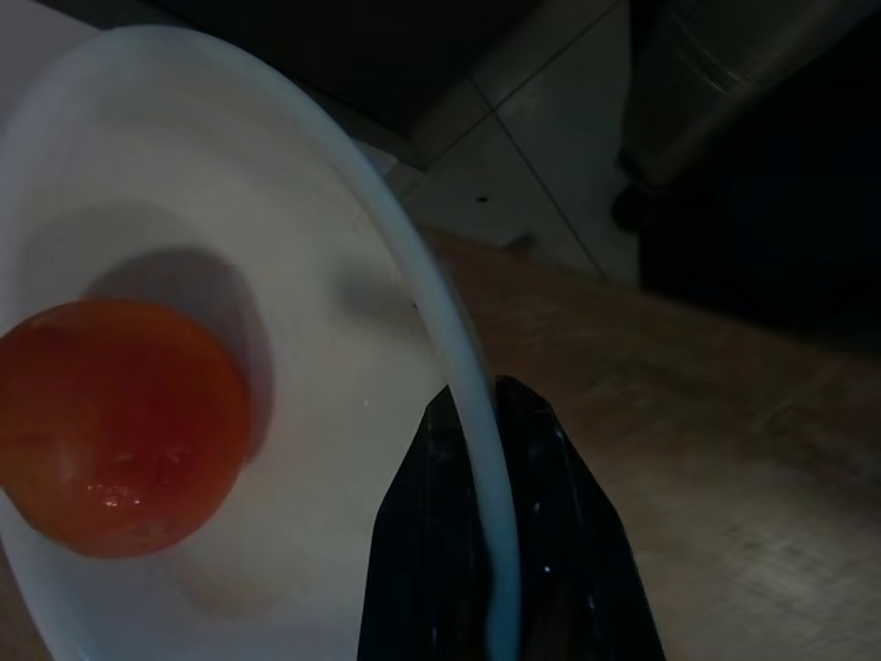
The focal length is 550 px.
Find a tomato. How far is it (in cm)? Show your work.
Location: (127, 405)
Endpoints: (125, 300), (125, 555)
Size in pixels = 555 - 300 = 255 px
Real size ≈ 6.0 cm
Distance = focal length · real size / size in pixels = 550 · 6.0 / 255 = 12.9 cm
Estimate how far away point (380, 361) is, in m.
0.12
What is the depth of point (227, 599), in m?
0.15
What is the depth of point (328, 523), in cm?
13.9
